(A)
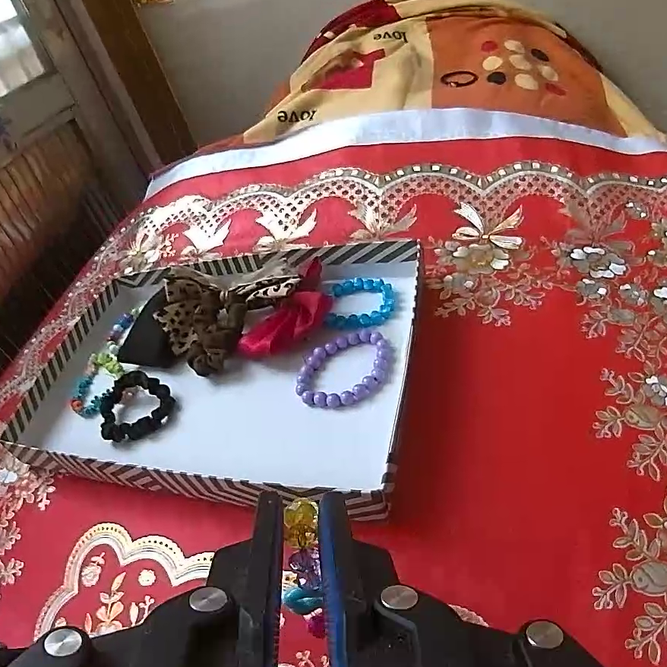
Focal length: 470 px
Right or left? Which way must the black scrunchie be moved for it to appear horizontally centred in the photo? right
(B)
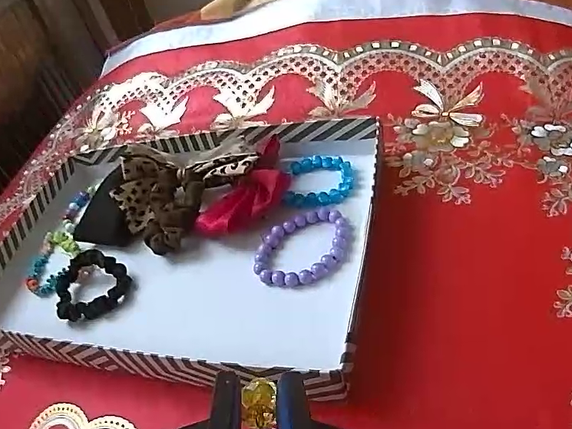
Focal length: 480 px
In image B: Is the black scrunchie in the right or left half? left
